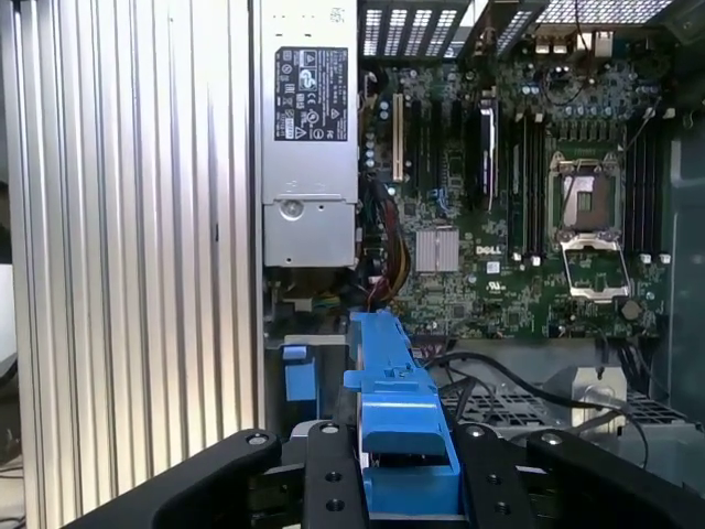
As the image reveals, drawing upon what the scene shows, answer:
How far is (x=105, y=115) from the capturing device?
0.47m

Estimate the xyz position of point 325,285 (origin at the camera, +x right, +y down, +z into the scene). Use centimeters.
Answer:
(-2.4, 1.4, 40.1)

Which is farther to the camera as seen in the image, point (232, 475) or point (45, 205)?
point (45, 205)

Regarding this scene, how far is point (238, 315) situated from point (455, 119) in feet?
1.04

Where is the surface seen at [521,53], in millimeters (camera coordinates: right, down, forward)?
(175, -224, 446)

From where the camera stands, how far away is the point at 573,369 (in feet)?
1.27

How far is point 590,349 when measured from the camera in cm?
48.0

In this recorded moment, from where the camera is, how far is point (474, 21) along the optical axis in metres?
0.37

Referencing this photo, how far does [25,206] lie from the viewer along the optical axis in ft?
1.59

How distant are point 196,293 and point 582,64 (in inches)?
18.78

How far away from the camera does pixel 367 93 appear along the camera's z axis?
432mm

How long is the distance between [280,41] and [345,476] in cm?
29.8

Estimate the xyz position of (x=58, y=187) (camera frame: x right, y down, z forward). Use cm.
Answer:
(-32.6, -9.2, 48.0)

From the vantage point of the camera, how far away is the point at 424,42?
41.0cm

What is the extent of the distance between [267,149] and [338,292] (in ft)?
0.51

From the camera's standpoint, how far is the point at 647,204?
45.7 cm

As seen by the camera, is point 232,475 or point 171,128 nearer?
point 232,475

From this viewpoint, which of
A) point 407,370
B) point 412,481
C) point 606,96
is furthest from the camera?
point 606,96

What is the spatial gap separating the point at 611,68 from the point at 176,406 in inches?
23.33

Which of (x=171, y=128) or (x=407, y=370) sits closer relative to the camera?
(x=407, y=370)

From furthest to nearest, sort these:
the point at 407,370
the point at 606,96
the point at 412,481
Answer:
the point at 606,96, the point at 407,370, the point at 412,481

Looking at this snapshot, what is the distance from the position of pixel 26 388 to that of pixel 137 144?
0.30 m

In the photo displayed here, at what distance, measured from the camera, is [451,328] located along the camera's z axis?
0.47m
